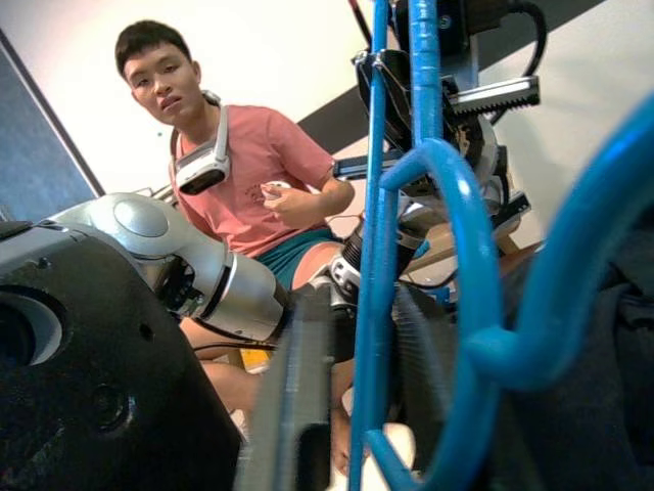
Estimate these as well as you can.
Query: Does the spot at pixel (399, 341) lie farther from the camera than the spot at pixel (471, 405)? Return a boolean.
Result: true
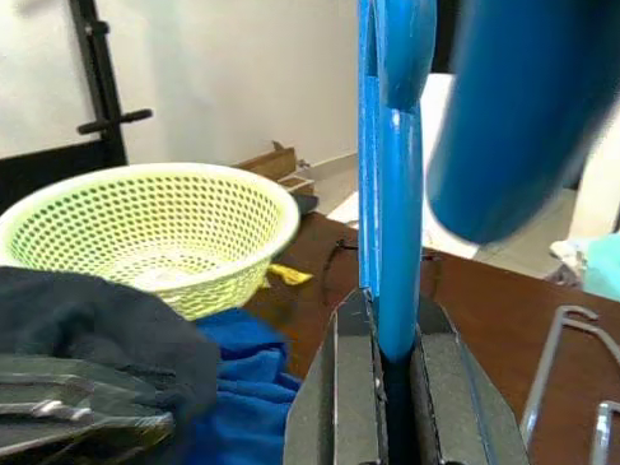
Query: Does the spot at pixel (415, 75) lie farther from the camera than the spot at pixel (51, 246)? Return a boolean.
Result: false
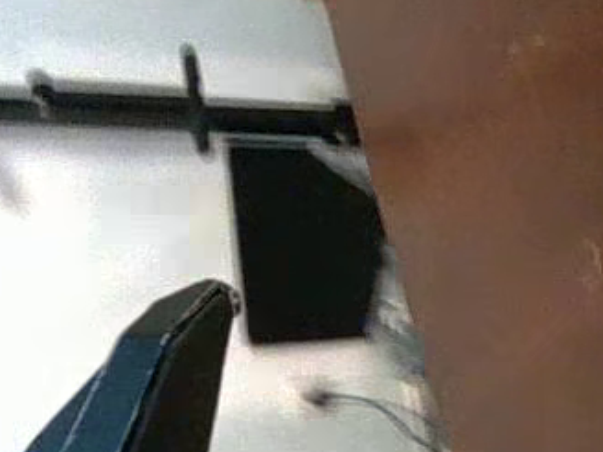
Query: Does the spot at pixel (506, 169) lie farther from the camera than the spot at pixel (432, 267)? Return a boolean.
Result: false
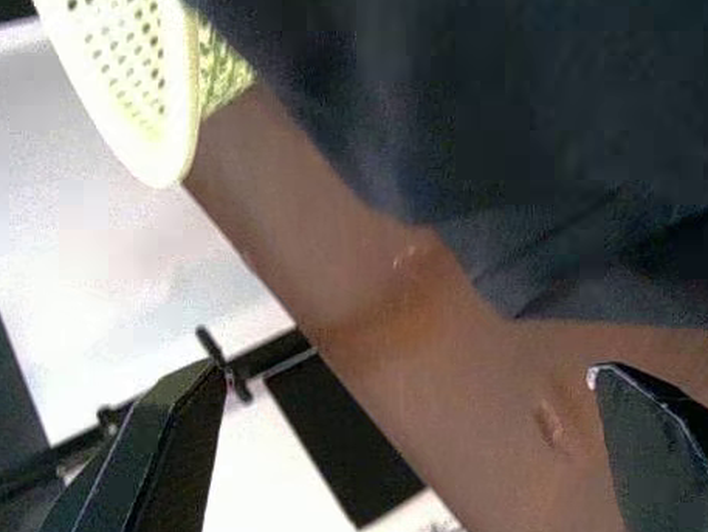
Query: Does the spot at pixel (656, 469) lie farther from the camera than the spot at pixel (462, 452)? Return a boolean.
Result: false
